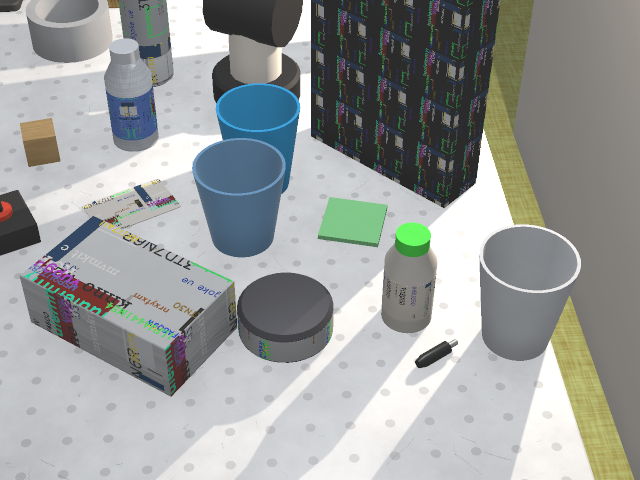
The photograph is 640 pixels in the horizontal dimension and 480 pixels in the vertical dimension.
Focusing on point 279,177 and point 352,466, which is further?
point 279,177

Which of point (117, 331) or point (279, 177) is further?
point (279, 177)

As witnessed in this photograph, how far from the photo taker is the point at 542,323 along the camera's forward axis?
892 millimetres

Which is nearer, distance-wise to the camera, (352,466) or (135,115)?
(352,466)

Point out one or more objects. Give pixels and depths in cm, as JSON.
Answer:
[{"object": "card", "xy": [133, 204], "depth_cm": 108.4}, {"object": "cup", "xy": [527, 267], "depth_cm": 94.1}]

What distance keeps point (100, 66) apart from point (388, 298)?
1.755ft

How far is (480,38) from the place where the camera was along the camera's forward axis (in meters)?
0.97

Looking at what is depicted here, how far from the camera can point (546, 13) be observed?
2.16 meters

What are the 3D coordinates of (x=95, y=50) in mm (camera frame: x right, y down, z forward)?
(-271, -229, 1287)

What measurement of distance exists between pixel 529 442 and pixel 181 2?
79.1 cm

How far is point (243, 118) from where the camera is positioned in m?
1.09

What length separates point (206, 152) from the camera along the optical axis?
1.01m

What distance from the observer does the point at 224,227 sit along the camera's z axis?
3.273 feet

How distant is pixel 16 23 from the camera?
1349 mm

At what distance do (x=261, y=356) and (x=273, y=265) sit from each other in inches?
4.82

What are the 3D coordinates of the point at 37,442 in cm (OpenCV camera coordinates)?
(-22.9, 16.4, 86.2)

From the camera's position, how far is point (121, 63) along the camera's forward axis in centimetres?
108.8

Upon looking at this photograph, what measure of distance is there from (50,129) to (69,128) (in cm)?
6.0
